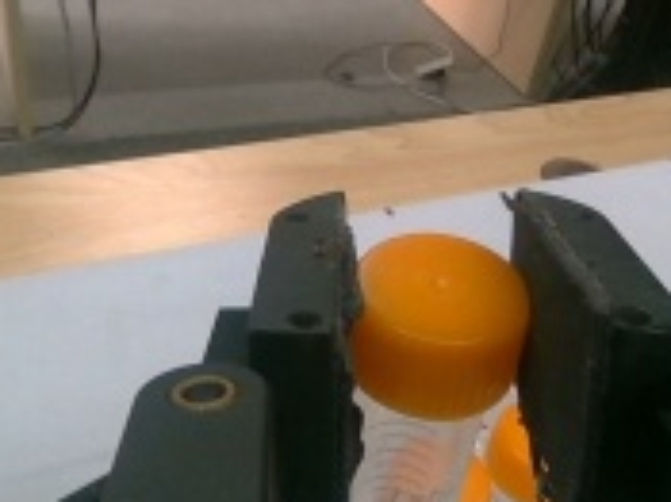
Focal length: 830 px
(1) For this image, is the surface at (408, 404) less than 0.07 m away from the camera?
Solution: No
(2) For this image, is the surface at (534, 143) less than 1 m away from the camera?
Solution: Yes
(3) For this image, is the surface at (339, 442) less than 0.1 m away from the camera?
Solution: Yes
(4) For this image, is the surface at (231, 381) less than 0.097 m away from the camera?
Solution: Yes
